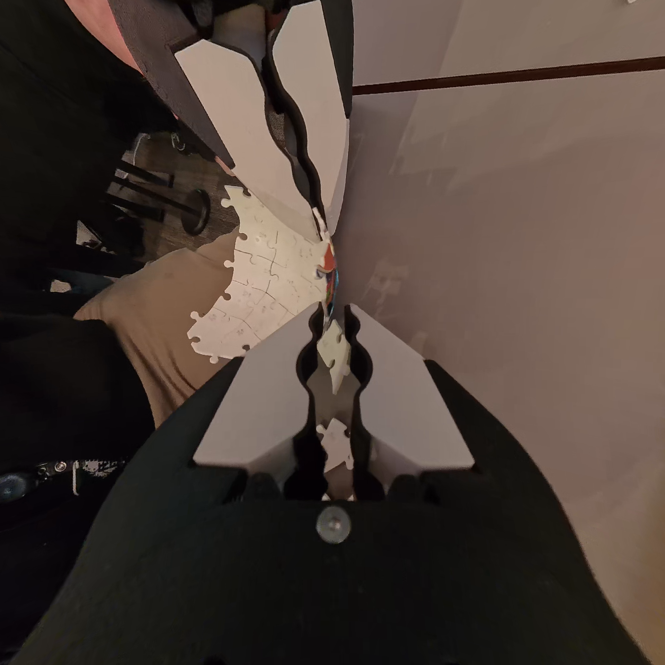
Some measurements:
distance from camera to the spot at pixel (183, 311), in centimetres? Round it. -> 35 centimetres
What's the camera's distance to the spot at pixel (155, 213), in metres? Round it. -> 1.73 metres
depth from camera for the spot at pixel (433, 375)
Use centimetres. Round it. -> 9 centimetres
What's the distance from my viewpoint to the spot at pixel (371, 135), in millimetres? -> 182 millimetres
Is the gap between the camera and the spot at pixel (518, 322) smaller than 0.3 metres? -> yes
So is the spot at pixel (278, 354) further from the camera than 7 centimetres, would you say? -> yes
